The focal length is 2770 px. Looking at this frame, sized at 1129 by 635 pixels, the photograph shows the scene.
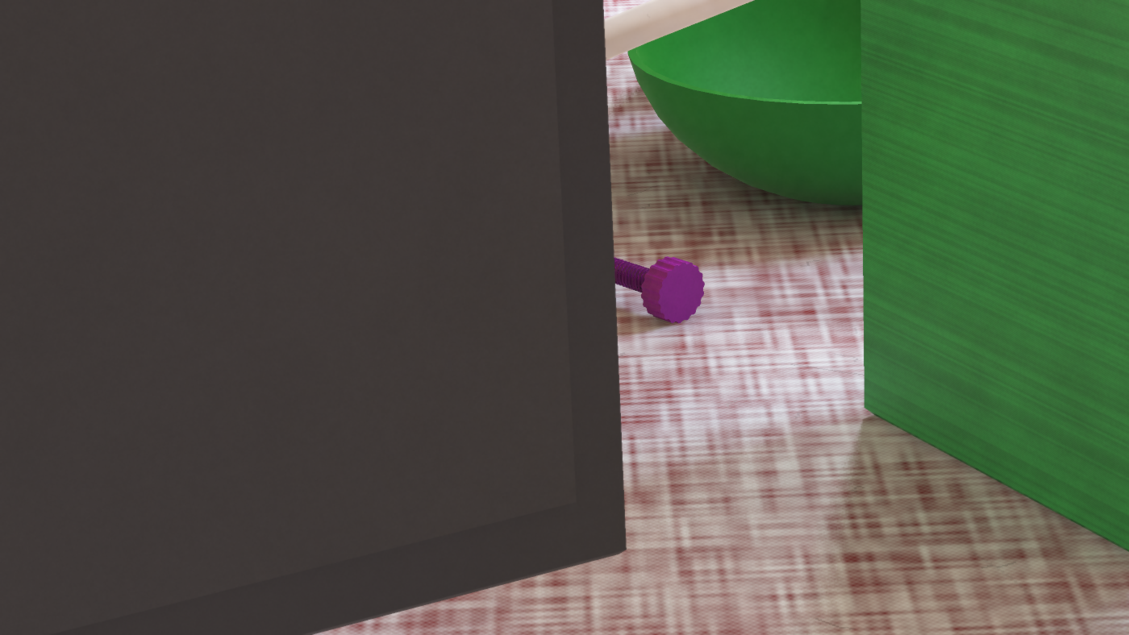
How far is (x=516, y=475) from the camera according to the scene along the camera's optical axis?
0.44m

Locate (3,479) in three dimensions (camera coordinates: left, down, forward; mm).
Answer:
(81, 24, 401)

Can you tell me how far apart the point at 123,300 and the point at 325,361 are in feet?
0.11

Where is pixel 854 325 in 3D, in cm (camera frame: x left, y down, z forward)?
(-8.7, 0.2, 83.6)

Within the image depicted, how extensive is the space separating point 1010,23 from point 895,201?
0.07 metres

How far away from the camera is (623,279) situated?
855mm

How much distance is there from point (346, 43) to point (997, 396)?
34.3cm

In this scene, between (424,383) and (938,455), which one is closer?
(424,383)

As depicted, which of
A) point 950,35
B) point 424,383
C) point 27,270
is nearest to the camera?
point 27,270

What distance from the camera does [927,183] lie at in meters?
0.72

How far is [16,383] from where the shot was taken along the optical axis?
39.8cm

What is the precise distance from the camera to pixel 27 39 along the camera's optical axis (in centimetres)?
38.4

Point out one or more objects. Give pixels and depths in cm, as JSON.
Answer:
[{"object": "bolt", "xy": [664, 287], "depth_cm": 83.6}]

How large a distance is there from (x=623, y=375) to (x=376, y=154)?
15.63 inches

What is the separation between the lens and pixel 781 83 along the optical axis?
1.02 meters

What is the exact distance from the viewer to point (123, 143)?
15.54 inches

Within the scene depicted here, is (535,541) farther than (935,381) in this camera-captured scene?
No

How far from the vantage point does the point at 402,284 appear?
422mm
